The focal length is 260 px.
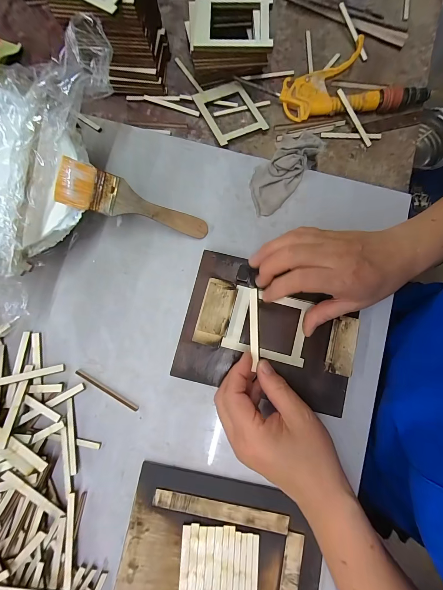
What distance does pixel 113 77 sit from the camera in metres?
0.36

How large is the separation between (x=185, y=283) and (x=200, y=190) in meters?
0.12

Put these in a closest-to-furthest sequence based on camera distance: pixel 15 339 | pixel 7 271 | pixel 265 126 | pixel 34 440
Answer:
pixel 7 271
pixel 34 440
pixel 15 339
pixel 265 126

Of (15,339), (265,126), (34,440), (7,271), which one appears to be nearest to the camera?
(7,271)

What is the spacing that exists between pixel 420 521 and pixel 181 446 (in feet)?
0.72

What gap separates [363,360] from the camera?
27.8 centimetres

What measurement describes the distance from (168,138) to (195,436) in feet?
1.20

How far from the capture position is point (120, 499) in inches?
11.00

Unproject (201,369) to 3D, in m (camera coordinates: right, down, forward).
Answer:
(-0.021, 0.082, 0.285)

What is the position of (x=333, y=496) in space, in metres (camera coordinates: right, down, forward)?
(0.088, 0.158, 0.195)

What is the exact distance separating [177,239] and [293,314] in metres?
0.16

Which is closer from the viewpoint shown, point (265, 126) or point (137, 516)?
point (137, 516)

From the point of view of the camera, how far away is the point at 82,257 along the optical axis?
12.82 inches

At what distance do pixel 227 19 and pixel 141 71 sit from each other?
0.13 meters

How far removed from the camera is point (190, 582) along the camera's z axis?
25.1 cm

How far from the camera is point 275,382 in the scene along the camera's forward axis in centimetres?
23.0

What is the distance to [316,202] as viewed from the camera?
32.3 centimetres

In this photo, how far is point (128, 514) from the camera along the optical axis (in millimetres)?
274

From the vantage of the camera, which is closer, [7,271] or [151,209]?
[7,271]

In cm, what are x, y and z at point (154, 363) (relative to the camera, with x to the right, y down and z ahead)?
(-7.4, 7.8, 29.7)

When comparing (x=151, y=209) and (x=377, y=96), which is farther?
(x=377, y=96)

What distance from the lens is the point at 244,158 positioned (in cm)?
33.9

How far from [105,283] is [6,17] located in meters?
0.45
